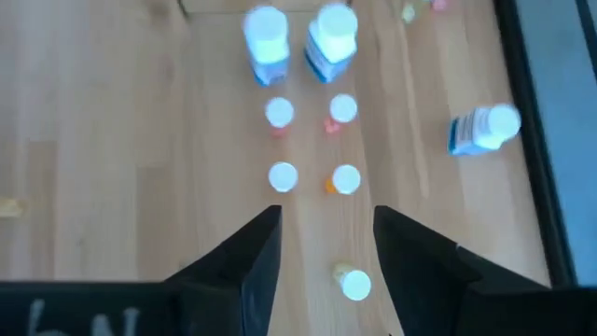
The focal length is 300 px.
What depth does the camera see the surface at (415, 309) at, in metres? 0.075 metres
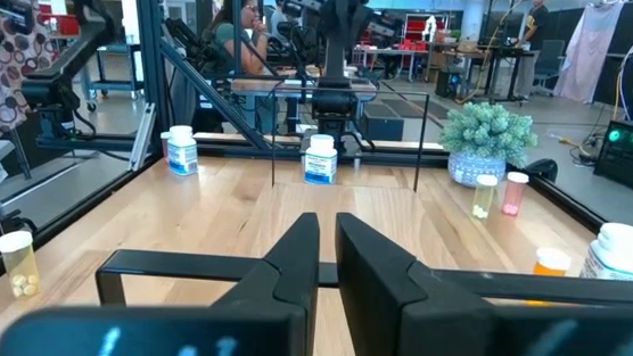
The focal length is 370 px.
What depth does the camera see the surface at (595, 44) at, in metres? 4.060 metres
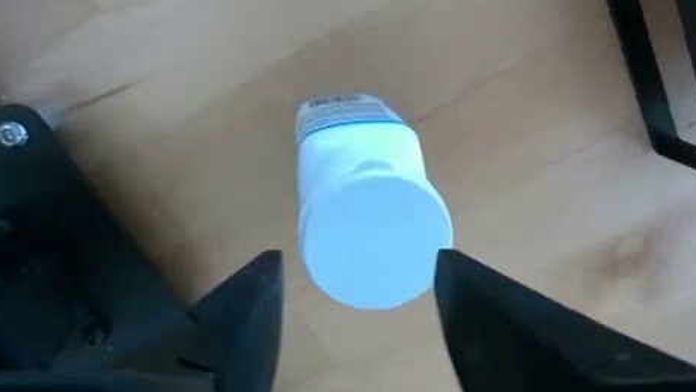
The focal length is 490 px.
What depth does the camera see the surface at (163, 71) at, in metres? 0.187 metres
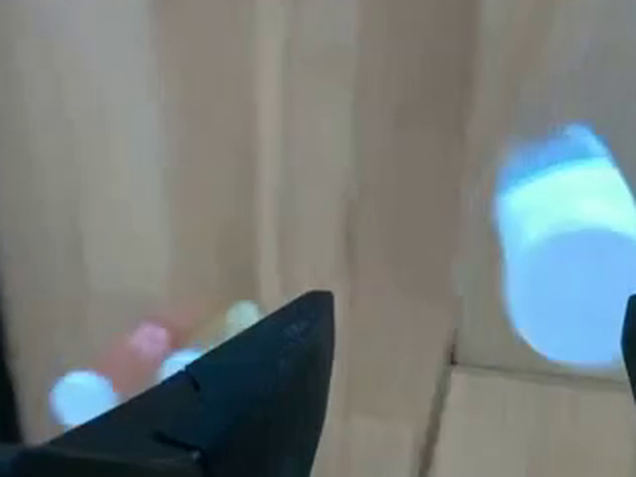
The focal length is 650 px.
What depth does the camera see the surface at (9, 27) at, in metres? 0.326 metres
